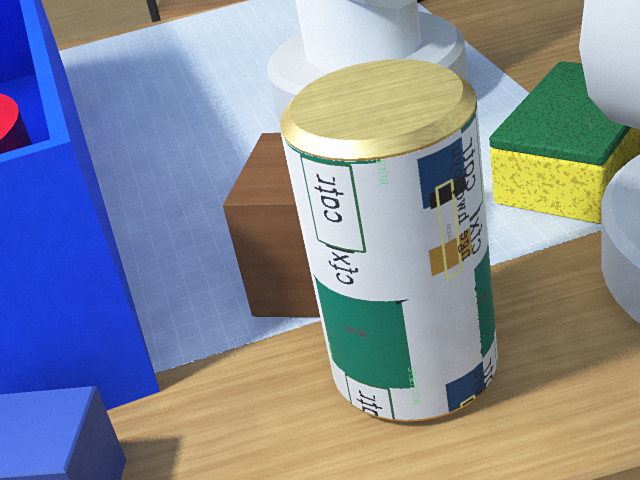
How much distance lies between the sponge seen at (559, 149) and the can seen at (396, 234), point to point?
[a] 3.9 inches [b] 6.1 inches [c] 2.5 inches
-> [b]
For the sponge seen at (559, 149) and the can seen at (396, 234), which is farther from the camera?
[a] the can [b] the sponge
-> [b]
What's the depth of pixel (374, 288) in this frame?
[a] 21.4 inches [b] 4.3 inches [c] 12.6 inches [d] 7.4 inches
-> [c]
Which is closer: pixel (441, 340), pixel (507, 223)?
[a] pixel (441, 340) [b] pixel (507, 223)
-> [a]
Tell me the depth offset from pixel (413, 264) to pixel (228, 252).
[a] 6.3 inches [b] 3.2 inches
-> [a]
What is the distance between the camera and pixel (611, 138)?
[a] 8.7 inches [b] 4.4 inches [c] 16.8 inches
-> [c]
